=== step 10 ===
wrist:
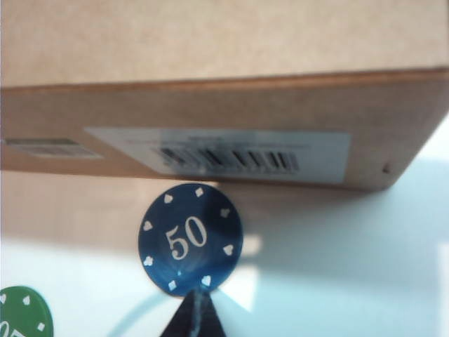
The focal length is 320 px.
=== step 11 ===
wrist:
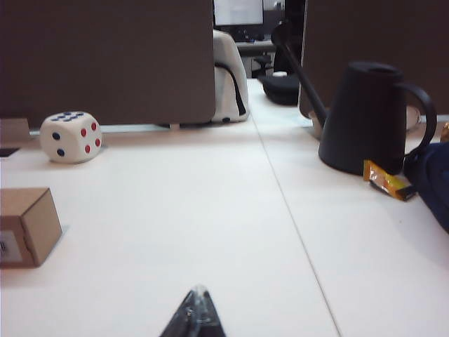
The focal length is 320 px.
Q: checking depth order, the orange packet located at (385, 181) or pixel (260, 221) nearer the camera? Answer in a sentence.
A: Depth-wise, of the orange packet located at (385, 181) and pixel (260, 221), the nearer is pixel (260, 221).
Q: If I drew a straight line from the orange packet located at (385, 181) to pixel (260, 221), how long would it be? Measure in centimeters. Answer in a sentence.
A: The distance separating the orange packet located at (385, 181) and pixel (260, 221) is roughly 21.4 centimetres.
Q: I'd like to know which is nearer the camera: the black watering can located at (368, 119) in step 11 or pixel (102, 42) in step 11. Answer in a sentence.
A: Comparing the black watering can located at (368, 119) in step 11 and pixel (102, 42) in step 11, the smaller distance from the camera belongs to the black watering can located at (368, 119) in step 11.
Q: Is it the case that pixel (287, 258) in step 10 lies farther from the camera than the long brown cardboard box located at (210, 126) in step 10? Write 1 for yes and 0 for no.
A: 1
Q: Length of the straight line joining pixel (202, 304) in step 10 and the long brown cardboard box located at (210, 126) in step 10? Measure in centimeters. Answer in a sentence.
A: Measured point to point, pixel (202, 304) in step 10 and the long brown cardboard box located at (210, 126) in step 10 are 5.2 centimetres apart.
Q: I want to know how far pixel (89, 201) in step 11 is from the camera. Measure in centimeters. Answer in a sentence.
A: From where the picture was taken, pixel (89, 201) in step 11 is about 47.7 centimetres away.
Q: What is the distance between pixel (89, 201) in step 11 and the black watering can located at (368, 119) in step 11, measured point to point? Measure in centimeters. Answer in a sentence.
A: As the crow flies, pixel (89, 201) in step 11 to the black watering can located at (368, 119) in step 11 is 44.7 centimetres.
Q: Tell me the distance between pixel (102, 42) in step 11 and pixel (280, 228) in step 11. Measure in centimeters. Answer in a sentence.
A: Pixel (102, 42) in step 11 and pixel (280, 228) in step 11 are 53.4 centimetres apart.
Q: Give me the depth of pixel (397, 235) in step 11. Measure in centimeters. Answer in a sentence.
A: The range from the camera to pixel (397, 235) in step 11 is 38.5 centimetres.
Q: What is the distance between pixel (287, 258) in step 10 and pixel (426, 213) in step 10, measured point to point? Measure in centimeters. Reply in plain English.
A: Straight-line distance, pixel (287, 258) in step 10 to pixel (426, 213) in step 10: 4.3 centimetres.
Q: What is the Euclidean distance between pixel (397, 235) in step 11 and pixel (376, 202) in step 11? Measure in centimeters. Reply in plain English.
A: Straight-line distance, pixel (397, 235) in step 11 to pixel (376, 202) in step 11: 8.0 centimetres.
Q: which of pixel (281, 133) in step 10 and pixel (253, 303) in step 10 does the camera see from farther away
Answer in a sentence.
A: As for pixel (281, 133) in step 10 and pixel (253, 303) in step 10, the farther away is pixel (253, 303) in step 10.
